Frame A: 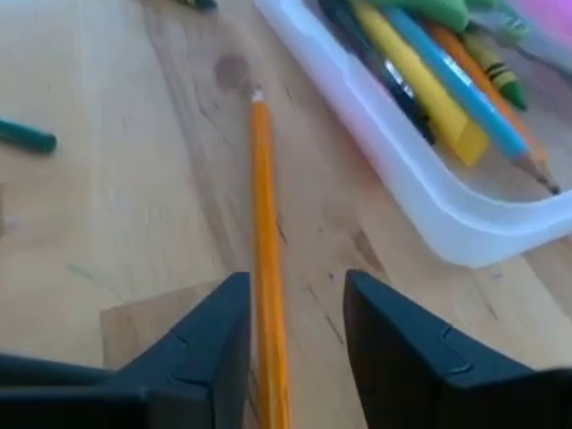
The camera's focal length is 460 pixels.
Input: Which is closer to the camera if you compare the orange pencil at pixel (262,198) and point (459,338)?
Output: Point (459,338)
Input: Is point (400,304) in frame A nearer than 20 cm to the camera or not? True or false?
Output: True
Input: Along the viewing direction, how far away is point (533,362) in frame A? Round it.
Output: 13 cm
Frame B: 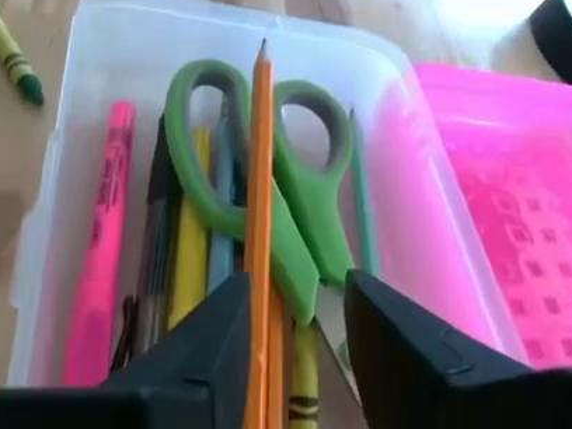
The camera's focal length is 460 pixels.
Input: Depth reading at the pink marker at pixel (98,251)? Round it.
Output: 13 cm
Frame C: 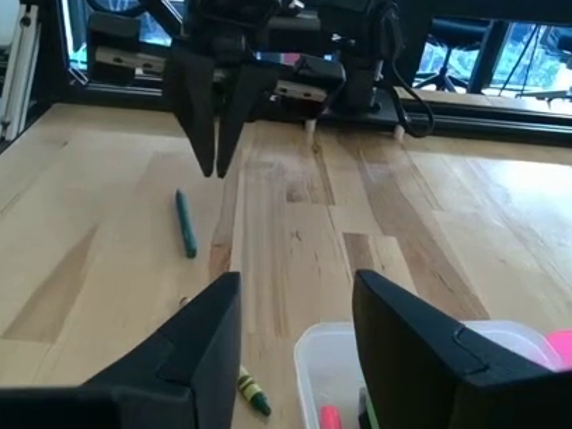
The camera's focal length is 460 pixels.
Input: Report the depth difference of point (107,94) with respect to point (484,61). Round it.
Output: -205 cm
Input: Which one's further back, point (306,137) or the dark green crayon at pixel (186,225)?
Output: Point (306,137)
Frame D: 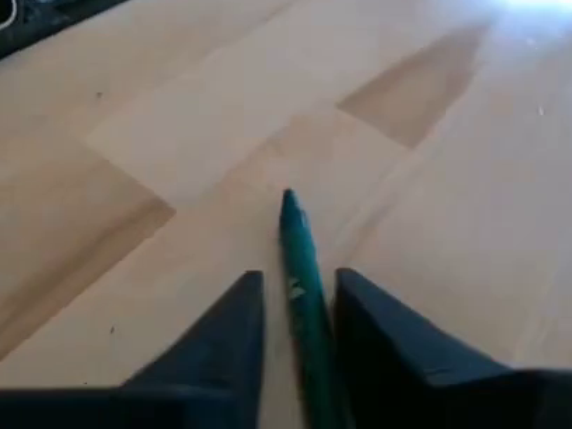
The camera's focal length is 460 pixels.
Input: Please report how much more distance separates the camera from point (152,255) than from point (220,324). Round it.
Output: 3 cm
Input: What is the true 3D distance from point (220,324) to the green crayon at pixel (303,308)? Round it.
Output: 3 cm
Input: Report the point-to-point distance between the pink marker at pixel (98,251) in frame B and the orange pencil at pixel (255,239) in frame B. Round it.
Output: 5 cm
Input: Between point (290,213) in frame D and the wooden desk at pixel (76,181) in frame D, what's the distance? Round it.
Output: 6 cm
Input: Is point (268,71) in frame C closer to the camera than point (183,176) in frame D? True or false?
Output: False
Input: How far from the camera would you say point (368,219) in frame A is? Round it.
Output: 16 cm
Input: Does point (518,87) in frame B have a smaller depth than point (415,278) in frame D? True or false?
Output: False
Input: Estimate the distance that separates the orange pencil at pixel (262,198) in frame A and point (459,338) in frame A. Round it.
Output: 10 cm
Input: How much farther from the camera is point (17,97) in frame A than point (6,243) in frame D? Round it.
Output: 9 cm
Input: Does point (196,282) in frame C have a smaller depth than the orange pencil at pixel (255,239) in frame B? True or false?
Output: False
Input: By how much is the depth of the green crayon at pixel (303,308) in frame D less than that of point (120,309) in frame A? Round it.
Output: 4 cm
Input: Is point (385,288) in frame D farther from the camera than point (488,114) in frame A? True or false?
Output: False
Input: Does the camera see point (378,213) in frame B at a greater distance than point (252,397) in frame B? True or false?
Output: True
